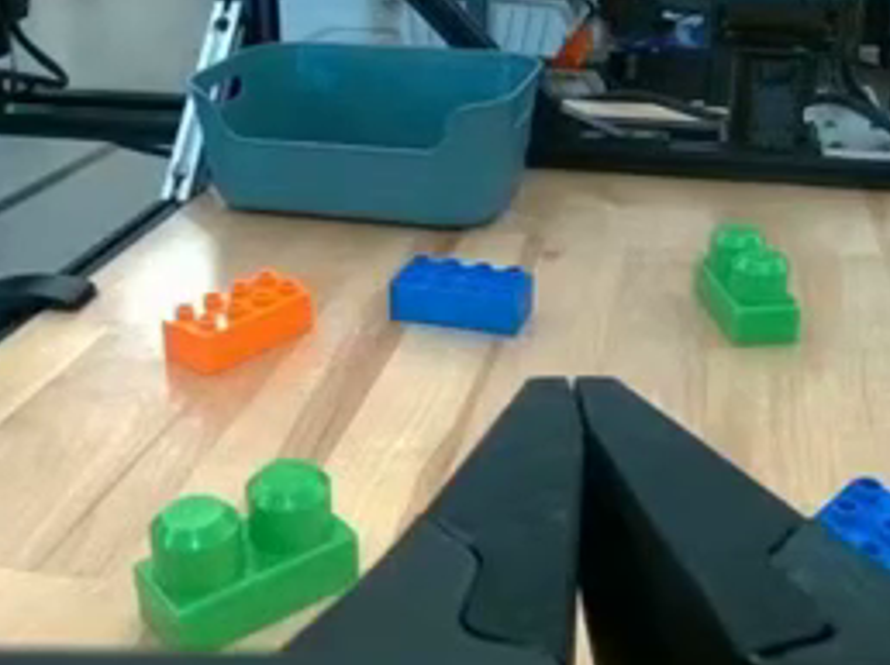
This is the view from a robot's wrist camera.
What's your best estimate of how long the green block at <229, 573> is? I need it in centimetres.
I'd put the green block at <229, 573> at 6.0 cm.

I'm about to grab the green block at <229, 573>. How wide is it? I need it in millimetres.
I'd estimate 41 mm.

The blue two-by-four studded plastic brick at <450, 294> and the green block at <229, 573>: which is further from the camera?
It would be the blue two-by-four studded plastic brick.

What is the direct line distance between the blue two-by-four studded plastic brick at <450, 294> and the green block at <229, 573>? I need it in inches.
Approximately 8.4 in.

